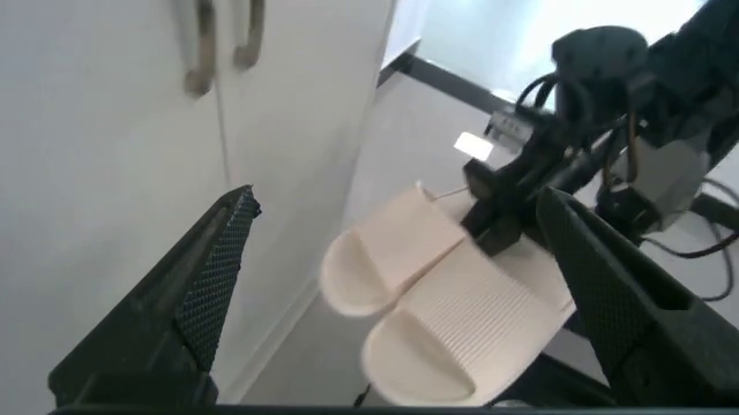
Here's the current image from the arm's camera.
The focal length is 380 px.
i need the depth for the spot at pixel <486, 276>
11.4 in.
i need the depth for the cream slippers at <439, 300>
11.1 in.
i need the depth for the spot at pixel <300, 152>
16.7 in.
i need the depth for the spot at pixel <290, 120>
14.4 in.
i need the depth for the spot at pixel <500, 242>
12.7 in.
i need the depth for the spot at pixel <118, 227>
9.0 in.
